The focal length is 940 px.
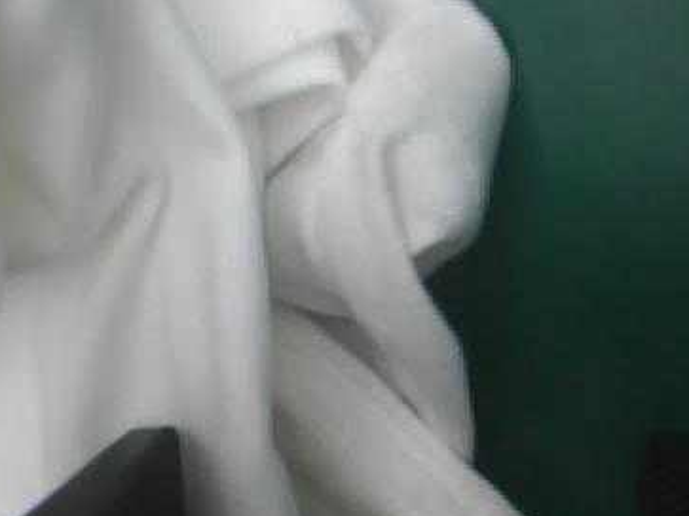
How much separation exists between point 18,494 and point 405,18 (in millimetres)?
87

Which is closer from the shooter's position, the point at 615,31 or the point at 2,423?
the point at 615,31

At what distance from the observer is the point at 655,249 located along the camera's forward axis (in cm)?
11.7

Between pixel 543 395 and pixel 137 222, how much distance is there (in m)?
0.060

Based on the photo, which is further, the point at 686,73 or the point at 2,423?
the point at 2,423

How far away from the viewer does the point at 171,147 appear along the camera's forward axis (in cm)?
11.8

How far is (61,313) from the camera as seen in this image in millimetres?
130

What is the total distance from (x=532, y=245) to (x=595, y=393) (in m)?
0.022

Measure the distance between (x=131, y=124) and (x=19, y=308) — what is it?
3.3 centimetres

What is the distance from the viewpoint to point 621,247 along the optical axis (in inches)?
4.69

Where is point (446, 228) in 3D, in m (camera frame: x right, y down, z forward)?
(0.012, -0.003, 0.110)

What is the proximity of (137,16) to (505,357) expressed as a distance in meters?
0.066

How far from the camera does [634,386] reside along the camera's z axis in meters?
0.123

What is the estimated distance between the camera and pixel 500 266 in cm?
12.8

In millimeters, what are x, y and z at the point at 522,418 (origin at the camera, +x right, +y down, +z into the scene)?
(25, 23, 132)

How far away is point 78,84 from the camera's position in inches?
4.59

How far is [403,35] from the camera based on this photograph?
11.2cm

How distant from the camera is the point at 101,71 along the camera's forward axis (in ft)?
0.383

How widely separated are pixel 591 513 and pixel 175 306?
0.064 m

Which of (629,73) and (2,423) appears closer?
(629,73)

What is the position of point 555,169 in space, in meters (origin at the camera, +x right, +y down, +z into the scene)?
(0.027, -0.012, 0.121)
